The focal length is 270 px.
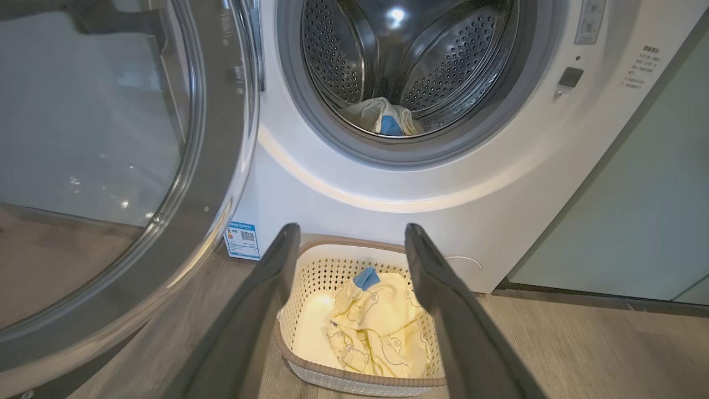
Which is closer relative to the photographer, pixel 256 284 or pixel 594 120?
pixel 256 284

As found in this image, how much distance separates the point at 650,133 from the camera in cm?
34.2

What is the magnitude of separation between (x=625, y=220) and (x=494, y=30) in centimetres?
44.5

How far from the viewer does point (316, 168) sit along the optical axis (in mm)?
448

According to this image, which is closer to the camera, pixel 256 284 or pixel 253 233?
pixel 256 284

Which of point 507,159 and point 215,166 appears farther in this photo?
point 507,159

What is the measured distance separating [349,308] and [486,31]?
64.8 cm

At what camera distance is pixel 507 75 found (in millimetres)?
354

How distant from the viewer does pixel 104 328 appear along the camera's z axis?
151mm

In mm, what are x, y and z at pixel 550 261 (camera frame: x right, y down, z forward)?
(383, 133, 518)

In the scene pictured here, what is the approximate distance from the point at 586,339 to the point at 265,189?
2.486 feet

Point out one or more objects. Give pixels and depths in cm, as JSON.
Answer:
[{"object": "steel drum", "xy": [409, 61], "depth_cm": 62.2}]

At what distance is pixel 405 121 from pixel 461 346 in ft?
1.56

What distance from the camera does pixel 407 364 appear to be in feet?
1.55

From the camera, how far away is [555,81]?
0.33 metres

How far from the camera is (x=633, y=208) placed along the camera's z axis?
423mm

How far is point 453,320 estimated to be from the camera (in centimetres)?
7.1

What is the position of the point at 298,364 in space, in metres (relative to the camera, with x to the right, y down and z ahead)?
(-0.074, 0.224, 0.350)
